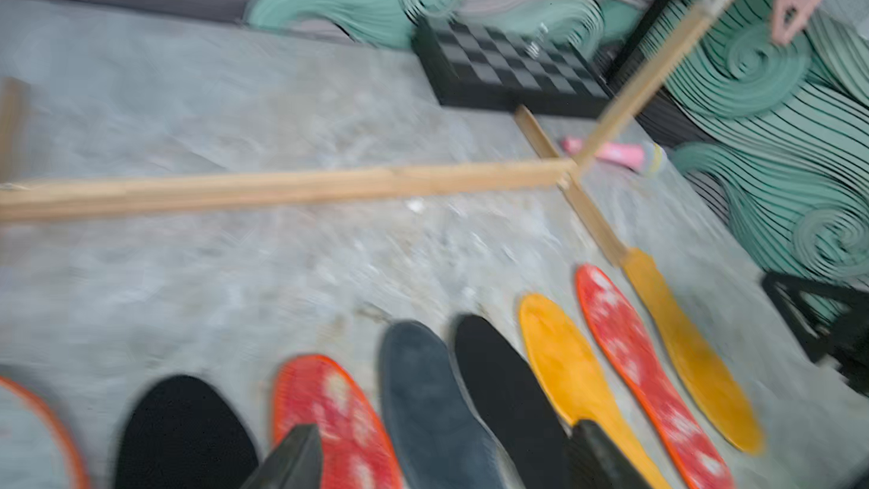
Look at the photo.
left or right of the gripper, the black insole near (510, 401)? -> Right
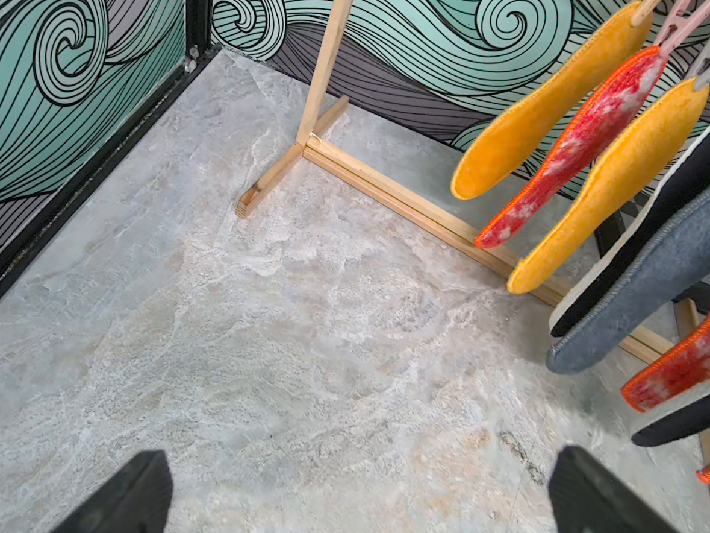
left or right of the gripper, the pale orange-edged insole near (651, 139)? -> Right
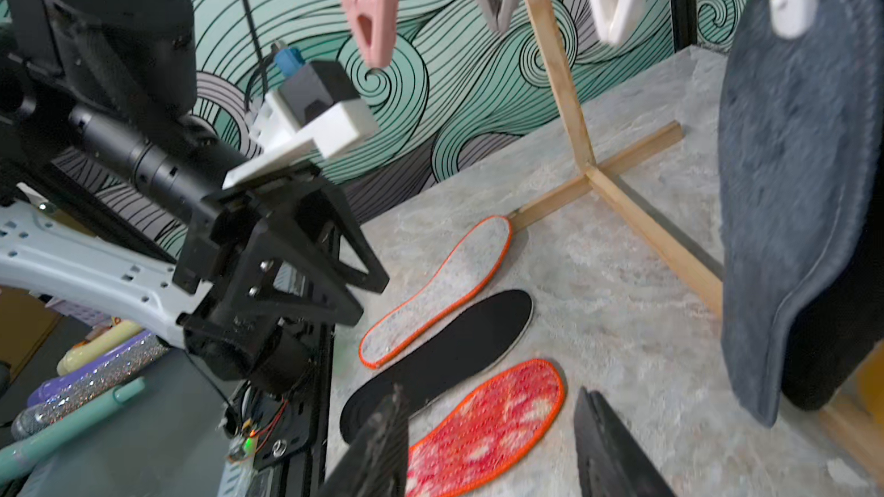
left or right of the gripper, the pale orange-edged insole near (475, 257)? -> Left
